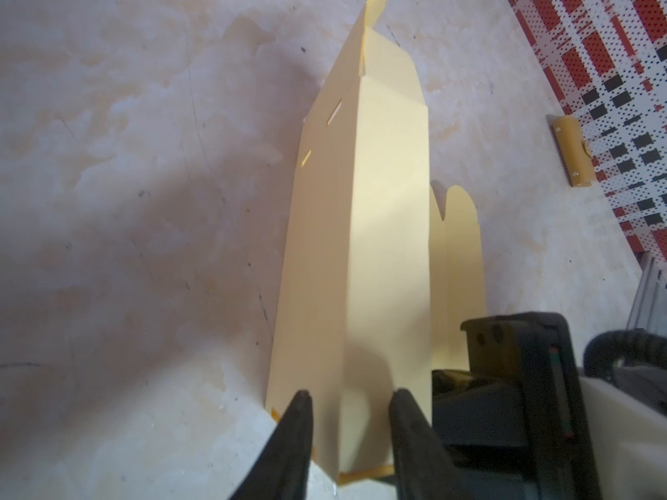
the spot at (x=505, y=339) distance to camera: 4.6 inches
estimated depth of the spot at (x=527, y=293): 12.3 inches
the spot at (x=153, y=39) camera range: 7.6 inches
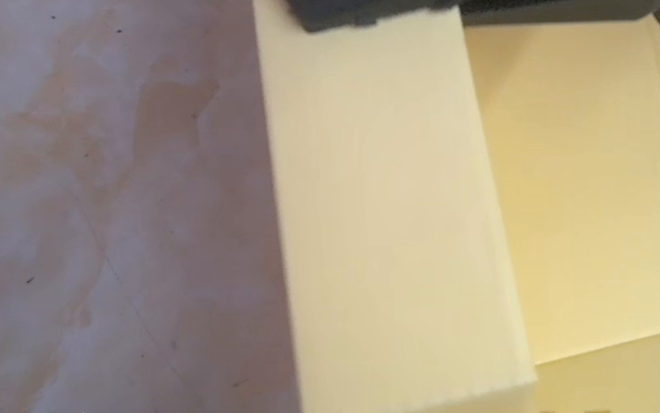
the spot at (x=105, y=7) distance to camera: 10.9 inches
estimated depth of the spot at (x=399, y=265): 3.7 inches
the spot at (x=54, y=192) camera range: 9.6 inches
